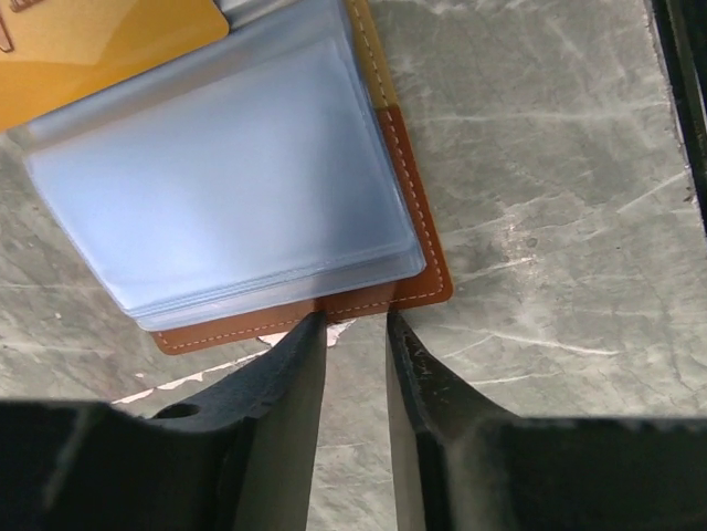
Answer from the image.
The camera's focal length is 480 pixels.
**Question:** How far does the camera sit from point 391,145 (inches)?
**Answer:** Roughly 4.6 in.

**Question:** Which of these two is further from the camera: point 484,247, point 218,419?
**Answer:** Point 484,247.

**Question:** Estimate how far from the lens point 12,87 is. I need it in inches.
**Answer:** Roughly 4.7 in.

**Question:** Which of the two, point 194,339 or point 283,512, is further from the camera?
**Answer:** Point 194,339.

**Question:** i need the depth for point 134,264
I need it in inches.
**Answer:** Roughly 5.4 in.

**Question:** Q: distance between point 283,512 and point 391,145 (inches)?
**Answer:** Roughly 3.3 in.

